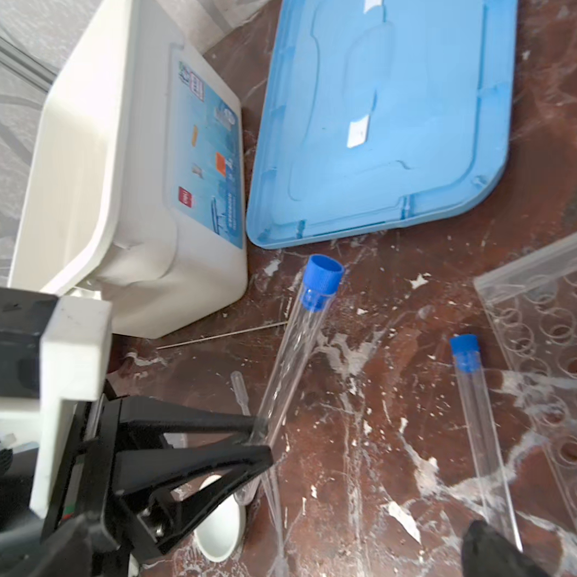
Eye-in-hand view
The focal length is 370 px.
One statement says the blue lid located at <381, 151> is right of the image centre; another says it is left. Which should be rejected, the first or the second?
(a) the first
(b) the second
Answer: b
Counting everything to the gripper's right as seen by the camera, is the blue lid one of the things counted?
(a) no
(b) yes
Answer: b
Dragging both straight at the camera, does the blue lid reach it after the blue cap located at <323, 274>?
(a) no
(b) yes
Answer: b
Reading the image from its top edge downward, does the blue lid come after the blue cap located at <323, 274>?
(a) no
(b) yes
Answer: a
If the image is revealed gradually from the bottom up, which of the blue lid or the blue cap located at <323, 274> appears last?
(a) the blue cap
(b) the blue lid
Answer: b
